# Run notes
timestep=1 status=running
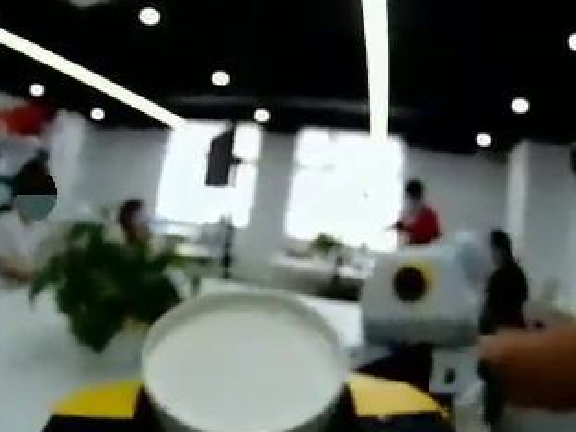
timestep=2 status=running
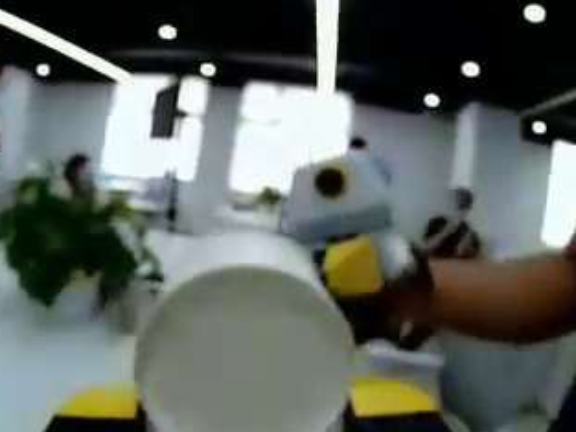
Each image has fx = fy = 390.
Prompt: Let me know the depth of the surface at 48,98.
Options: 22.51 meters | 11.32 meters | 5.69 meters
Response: 5.69 meters

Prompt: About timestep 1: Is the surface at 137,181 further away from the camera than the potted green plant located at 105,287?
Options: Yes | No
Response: Yes

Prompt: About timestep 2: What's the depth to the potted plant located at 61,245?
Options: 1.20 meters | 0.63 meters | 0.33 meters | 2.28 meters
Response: 0.63 meters

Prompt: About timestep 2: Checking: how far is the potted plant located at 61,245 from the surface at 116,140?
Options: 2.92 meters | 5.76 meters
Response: 5.76 meters

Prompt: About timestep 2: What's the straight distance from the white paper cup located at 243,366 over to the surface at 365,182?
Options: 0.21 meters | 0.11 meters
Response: 0.21 meters

